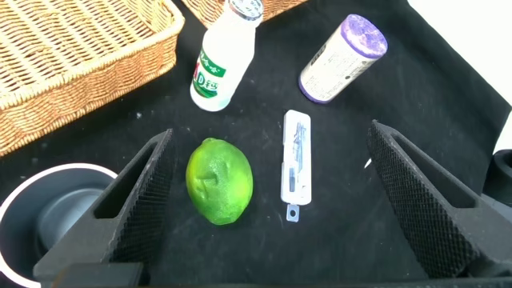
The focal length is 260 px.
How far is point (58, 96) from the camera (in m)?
0.223
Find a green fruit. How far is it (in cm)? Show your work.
Location: (219, 173)
Edge pixels: (191, 155), (246, 205)
Size in pixels = √((246 − 191)² + (205 − 155)²) = 74 px
Real size ≈ 7.1 cm
Distance from the camera = focal length × real size / size in pixels = 260 × 7.1 / 74 = 24.9 cm
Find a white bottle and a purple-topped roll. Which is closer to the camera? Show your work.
White bottle: at (226, 54), depth ≈ 23.9 cm
Purple-topped roll: at (354, 47), depth ≈ 30.4 cm
Depths: 23.9 < 30.4
Closer to the camera: white bottle
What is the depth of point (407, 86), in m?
0.498
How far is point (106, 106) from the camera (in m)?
0.280
